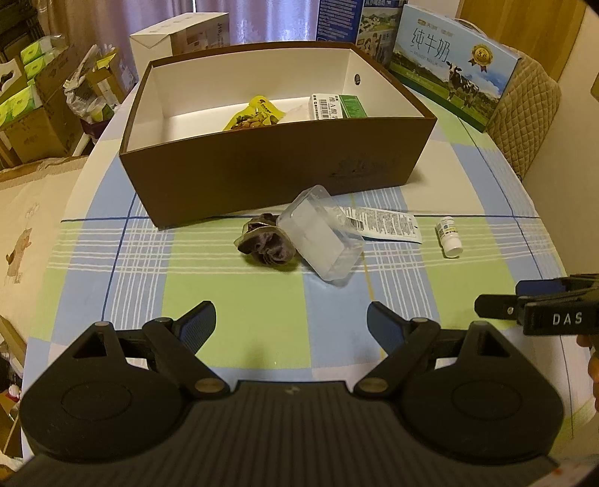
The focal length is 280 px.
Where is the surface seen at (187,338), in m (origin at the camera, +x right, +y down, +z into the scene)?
(-0.043, 0.041, 0.103)

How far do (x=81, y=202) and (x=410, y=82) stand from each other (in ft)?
2.297

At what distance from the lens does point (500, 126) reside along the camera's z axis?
2.073ft

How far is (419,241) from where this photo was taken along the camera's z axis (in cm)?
32.0

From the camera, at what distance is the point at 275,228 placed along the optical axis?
0.849 ft

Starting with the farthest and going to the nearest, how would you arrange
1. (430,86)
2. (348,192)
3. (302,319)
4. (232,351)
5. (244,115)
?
(430,86) → (244,115) → (348,192) → (302,319) → (232,351)

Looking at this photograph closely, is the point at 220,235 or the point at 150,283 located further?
the point at 220,235

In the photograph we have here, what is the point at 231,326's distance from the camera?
0.254 meters

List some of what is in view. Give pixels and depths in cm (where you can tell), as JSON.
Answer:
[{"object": "small white bottle", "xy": [449, 235], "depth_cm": 30.2}, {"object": "clear plastic case", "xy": [321, 239]}, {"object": "brown open box", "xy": [277, 168], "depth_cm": 28.0}, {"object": "white printed sachet", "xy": [385, 221], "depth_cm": 32.7}, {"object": "white box", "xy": [179, 33], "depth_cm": 38.3}, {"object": "green-and-white carton", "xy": [337, 106], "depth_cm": 33.9}]

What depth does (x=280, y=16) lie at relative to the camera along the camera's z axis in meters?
1.077

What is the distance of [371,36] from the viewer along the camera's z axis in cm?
44.0

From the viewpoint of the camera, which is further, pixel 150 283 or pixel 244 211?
pixel 244 211

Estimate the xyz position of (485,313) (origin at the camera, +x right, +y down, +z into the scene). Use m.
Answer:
(0.151, 0.059, 0.174)

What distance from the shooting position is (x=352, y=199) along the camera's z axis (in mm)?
349

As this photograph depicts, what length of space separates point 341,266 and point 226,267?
121 mm

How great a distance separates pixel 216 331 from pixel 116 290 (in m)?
0.127

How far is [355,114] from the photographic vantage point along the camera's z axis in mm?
360

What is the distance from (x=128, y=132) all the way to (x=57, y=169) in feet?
2.838
